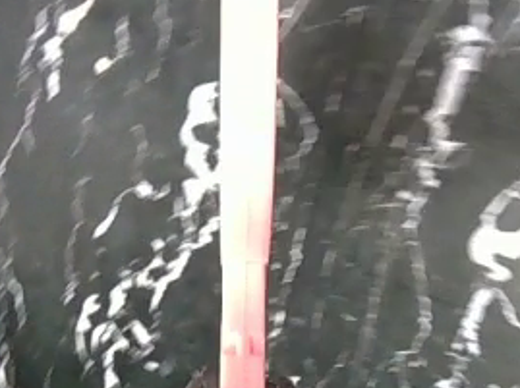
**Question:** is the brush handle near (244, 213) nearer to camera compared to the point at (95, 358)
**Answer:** Yes

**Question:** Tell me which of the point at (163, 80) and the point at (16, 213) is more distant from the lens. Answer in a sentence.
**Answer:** The point at (16, 213) is the farther one.

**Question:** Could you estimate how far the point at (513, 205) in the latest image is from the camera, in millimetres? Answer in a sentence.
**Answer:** It's roughly 262 millimetres from the lens.

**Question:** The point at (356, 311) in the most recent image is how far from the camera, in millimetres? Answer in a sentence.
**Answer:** It's 300 millimetres away.

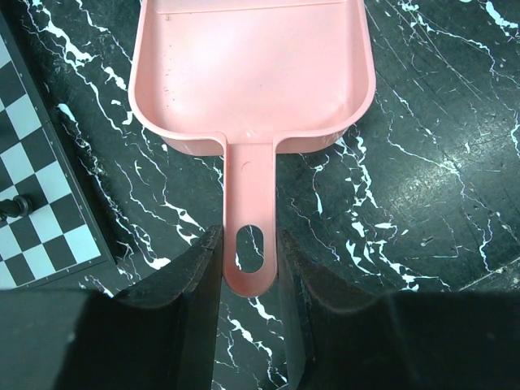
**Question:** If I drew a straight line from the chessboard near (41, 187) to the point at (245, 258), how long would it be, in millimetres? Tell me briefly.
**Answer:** About 229 millimetres.

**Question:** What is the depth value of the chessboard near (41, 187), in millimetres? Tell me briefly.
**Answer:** Approximately 334 millimetres.

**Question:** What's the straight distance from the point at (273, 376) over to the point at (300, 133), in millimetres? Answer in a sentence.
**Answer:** It's about 272 millimetres.

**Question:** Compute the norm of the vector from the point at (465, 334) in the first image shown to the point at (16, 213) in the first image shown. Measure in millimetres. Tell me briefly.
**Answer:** approx 237 millimetres

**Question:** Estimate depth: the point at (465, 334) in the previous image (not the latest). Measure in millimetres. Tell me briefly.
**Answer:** Close to 277 millimetres.

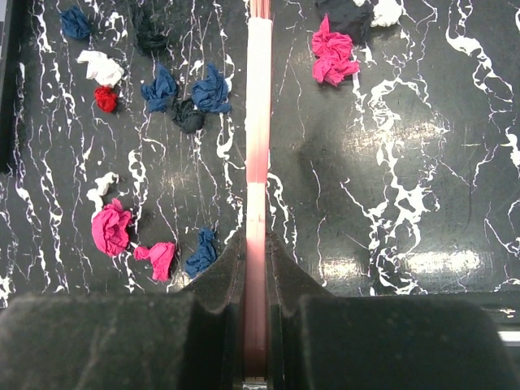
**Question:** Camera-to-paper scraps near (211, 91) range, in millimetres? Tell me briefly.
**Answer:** Somewhere near 363 millimetres.

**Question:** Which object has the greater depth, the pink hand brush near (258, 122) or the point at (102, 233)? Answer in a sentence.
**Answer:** The point at (102, 233), it's more distant.

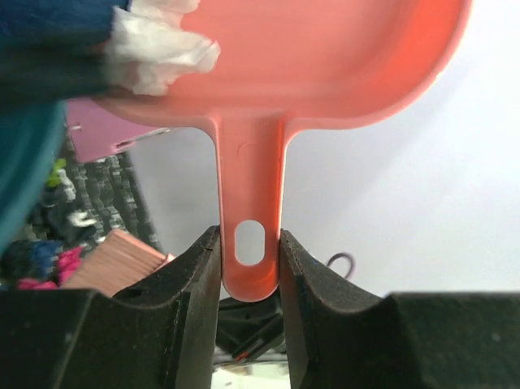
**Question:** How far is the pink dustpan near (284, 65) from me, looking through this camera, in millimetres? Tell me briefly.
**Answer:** 120 millimetres or so.

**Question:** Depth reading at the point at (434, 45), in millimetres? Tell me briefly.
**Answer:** About 104 millimetres from the camera.

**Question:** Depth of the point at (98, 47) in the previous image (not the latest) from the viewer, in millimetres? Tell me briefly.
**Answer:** About 435 millimetres.

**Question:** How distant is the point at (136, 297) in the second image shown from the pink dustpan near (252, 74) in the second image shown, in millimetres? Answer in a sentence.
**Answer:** That's roughly 135 millimetres.

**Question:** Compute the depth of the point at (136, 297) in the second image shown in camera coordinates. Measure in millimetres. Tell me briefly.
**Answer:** Around 70 millimetres.

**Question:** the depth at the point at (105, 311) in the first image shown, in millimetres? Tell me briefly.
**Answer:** 372 millimetres, roughly.

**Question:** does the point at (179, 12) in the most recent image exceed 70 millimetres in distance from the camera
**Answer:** Yes

